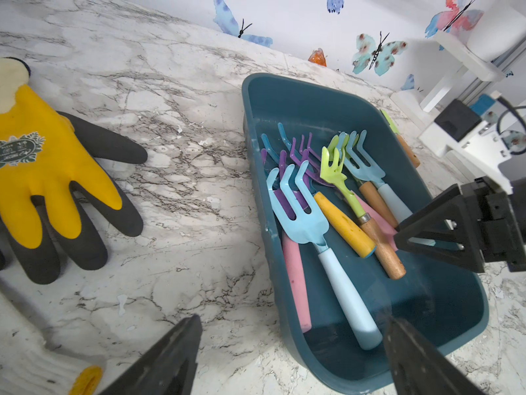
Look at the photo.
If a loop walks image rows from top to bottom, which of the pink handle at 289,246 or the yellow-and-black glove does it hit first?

The yellow-and-black glove

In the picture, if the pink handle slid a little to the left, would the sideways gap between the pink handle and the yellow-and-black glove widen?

No

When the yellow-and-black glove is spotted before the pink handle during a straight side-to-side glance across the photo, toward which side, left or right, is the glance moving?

Right

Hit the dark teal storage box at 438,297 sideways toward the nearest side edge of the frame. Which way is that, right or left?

Right

